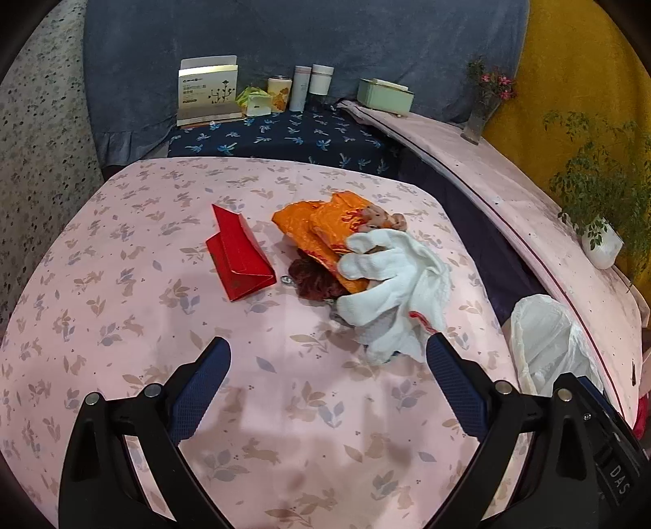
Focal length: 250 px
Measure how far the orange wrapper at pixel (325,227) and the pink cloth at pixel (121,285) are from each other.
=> 23.4 centimeters
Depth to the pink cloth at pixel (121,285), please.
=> 20.9 centimeters
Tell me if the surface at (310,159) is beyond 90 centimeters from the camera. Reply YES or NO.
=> NO
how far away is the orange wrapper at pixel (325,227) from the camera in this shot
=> 22.0 centimeters
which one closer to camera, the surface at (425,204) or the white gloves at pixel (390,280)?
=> the white gloves at pixel (390,280)
